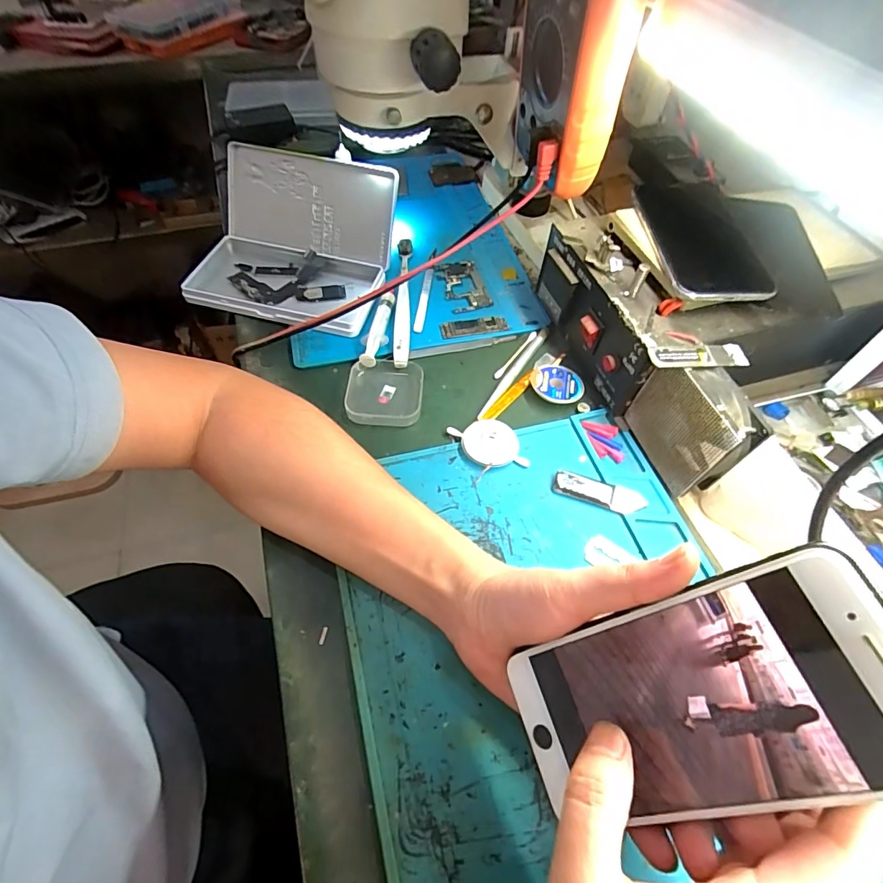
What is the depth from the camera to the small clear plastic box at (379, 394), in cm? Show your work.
Edges: (344, 394), (422, 394)
Real size parallel to the image plane ≈ 6.6 cm
Size in pixels = 422 − 344 = 78 px
Focal length ≈ 460 px
Depth = focal length × real size ÷ size in pixels = 460 × 6.6 ÷ 78 = 38.9 cm
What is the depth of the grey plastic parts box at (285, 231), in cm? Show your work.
Edges: (210, 251), (384, 279)
Real size parallel to the image plane ≈ 17.1 cm
Size in pixels = √((384 − 210)² + (279 − 251)²) = 176 px
Depth = focal length × real size ÷ size in pixels = 460 × 17.1 ÷ 176 = 44.7 cm
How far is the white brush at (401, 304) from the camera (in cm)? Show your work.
Edges: (403, 239), (400, 368)
Real size parallel to the image plane ≈ 12.7 cm
Size in pixels = √((403 − 400)² + (368 − 239)²) = 129 px
Depth = focal length × real size ÷ size in pixels = 460 × 12.7 ÷ 129 = 45.3 cm
